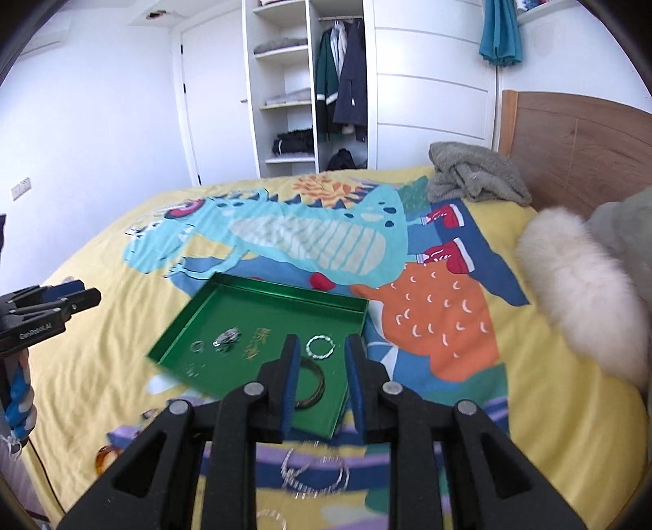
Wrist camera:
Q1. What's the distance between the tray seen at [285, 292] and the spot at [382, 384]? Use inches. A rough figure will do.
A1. 14

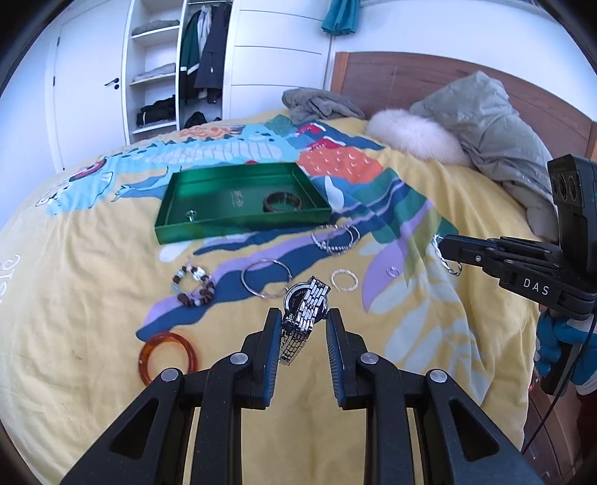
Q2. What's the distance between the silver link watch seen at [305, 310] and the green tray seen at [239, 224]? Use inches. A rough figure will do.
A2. 11

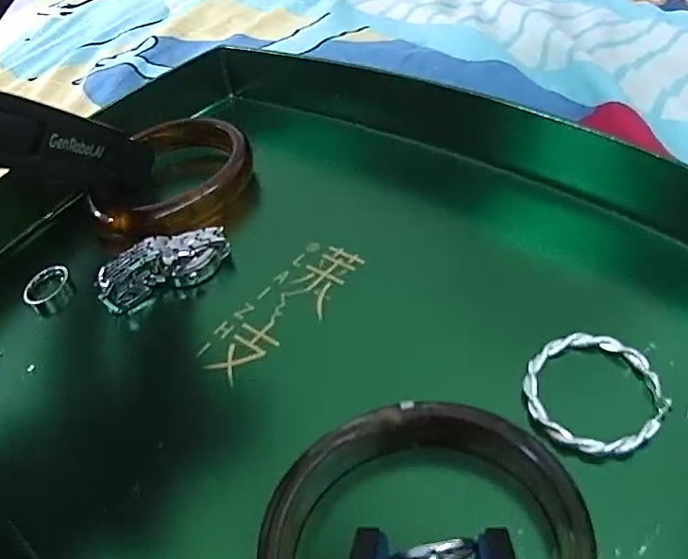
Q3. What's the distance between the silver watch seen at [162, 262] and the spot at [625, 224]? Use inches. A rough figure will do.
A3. 7

